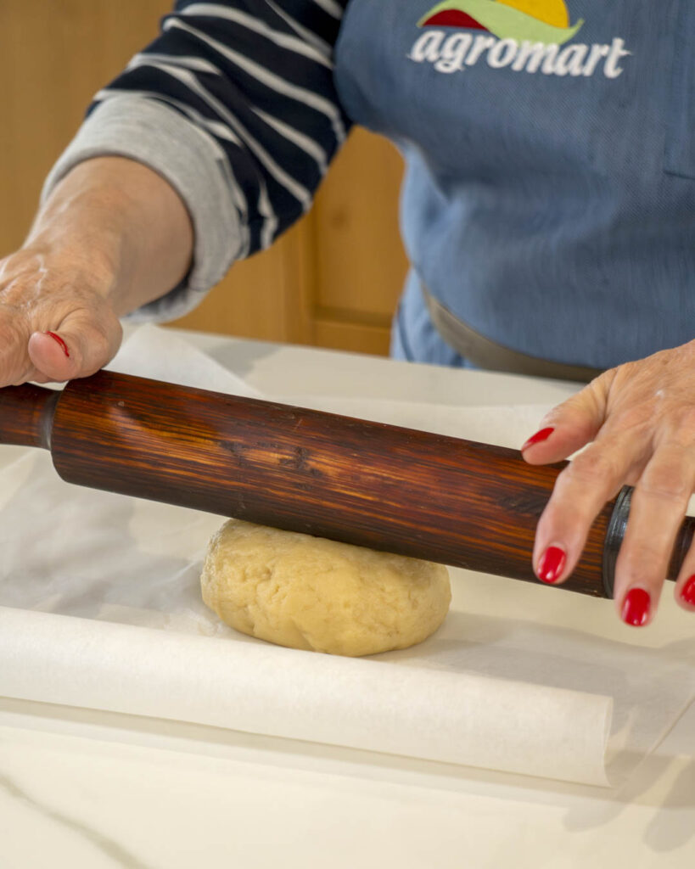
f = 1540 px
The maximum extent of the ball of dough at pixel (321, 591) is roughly 11.7 centimetres.
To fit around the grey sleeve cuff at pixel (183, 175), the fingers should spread 11.4 centimetres.
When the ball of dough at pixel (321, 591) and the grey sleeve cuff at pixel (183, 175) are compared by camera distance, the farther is the grey sleeve cuff.
